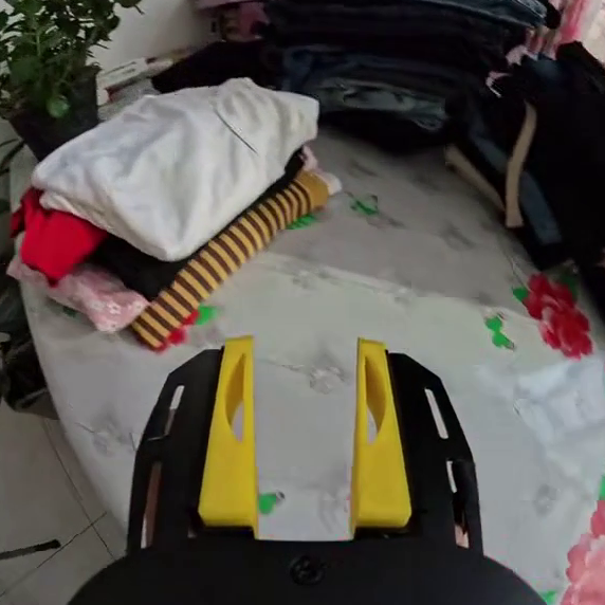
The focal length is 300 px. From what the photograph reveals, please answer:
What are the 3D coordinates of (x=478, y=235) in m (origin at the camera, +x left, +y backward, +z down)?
(-0.249, -0.379, -0.102)

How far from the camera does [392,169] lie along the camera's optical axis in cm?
44.1

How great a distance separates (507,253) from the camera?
0.367 meters

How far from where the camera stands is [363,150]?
1.521 feet

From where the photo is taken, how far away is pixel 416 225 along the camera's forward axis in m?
0.376

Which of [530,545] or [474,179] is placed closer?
[530,545]

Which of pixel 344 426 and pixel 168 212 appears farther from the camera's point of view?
pixel 344 426

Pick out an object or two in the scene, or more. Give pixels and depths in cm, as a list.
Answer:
- white garment (172, 157): 22.2 cm
- floral bedcover (437, 321): 30.1 cm

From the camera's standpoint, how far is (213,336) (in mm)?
282

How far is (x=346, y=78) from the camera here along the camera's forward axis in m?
0.385

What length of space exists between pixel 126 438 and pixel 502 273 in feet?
1.551

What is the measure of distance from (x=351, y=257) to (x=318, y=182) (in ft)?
0.332

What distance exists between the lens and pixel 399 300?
312mm

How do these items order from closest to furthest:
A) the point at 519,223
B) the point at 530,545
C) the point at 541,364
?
the point at 530,545
the point at 541,364
the point at 519,223

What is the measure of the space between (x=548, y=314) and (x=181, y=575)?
451 mm

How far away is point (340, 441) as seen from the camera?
23.5 cm

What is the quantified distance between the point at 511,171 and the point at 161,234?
0.427 m

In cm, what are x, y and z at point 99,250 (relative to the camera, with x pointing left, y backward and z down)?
(16.5, -21.2, -4.7)
